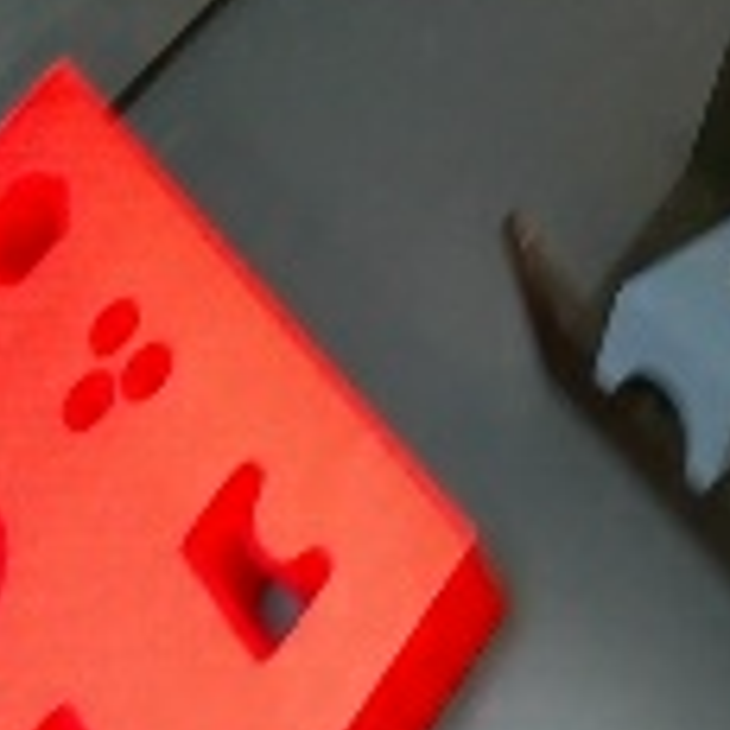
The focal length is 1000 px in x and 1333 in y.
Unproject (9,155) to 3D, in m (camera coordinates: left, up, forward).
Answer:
(0.132, 0.060, 0.384)

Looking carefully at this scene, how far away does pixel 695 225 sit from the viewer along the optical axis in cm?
33.2

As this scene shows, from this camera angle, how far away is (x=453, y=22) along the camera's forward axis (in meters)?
0.405

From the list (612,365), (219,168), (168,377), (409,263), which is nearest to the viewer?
(612,365)

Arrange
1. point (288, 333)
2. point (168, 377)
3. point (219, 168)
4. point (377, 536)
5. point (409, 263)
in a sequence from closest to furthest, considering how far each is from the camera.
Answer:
1. point (377, 536)
2. point (288, 333)
3. point (168, 377)
4. point (409, 263)
5. point (219, 168)

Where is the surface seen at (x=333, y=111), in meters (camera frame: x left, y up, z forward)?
(0.013, 0.079, 0.409)

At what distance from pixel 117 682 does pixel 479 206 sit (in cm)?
17.4

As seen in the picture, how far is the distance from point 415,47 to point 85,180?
136 mm

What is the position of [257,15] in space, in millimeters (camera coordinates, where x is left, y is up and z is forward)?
(48, 117, 441)

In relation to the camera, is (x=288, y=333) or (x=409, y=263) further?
(x=409, y=263)

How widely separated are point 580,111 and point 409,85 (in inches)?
2.84

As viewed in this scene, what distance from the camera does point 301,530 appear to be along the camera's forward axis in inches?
11.54

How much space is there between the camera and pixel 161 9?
17.21 inches

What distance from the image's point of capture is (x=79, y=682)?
11.81 inches

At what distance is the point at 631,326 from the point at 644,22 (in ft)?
0.535

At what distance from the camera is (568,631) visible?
0.309m

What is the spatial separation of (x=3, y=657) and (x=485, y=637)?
0.142 meters

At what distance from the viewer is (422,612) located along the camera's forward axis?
10.77 inches

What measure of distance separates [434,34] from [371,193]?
0.201 ft

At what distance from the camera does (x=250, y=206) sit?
1.330ft

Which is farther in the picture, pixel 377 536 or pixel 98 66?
pixel 98 66

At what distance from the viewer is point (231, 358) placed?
32.1 centimetres

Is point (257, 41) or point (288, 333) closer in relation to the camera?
point (288, 333)
